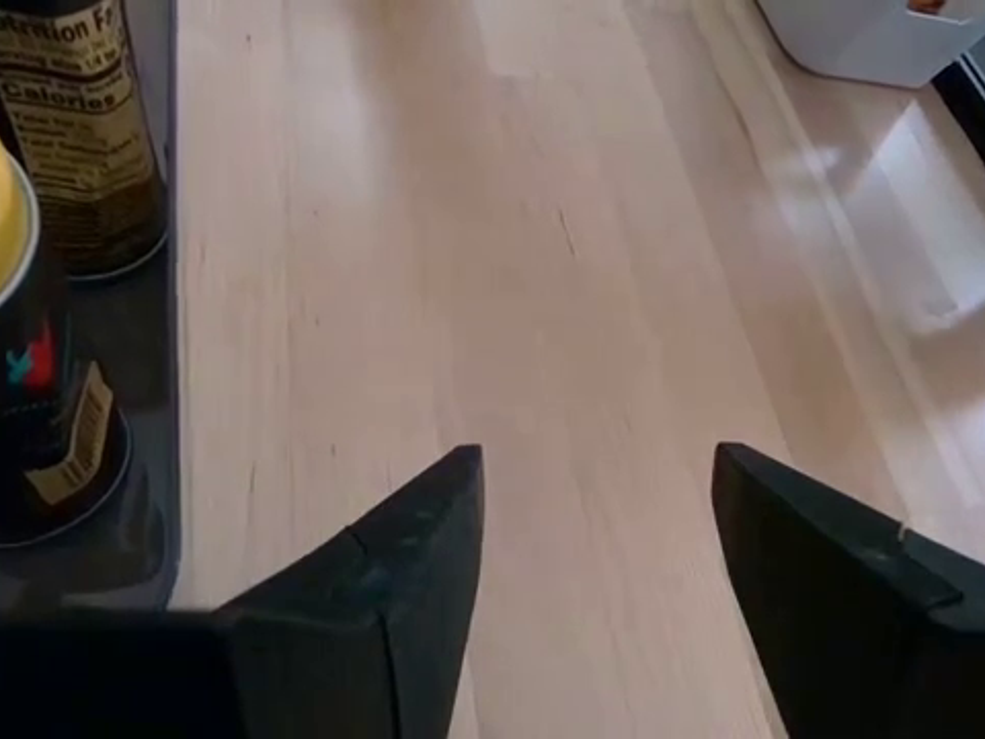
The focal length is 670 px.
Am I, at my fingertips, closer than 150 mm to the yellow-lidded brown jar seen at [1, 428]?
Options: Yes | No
Yes
